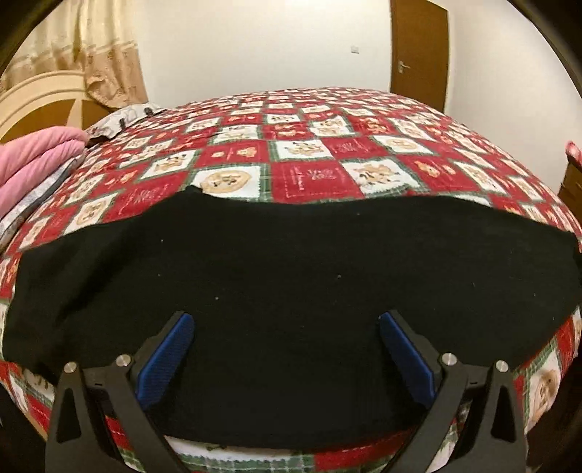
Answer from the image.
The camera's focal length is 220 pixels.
Q1. dist point [160, 92] to point [385, 344] (cm)? No need to be exact. Tell me briefly.
A1. Looks like 248 cm.

Q2. Quick one: depth of point [266, 393] (cm)? No need to be exact. Tell me briefly.
A2. 8 cm.

Q3. distance point [381, 160] and point [168, 95]
[cm] No need to be exact. Tell me briefly.
A3. Best guess: 229 cm.

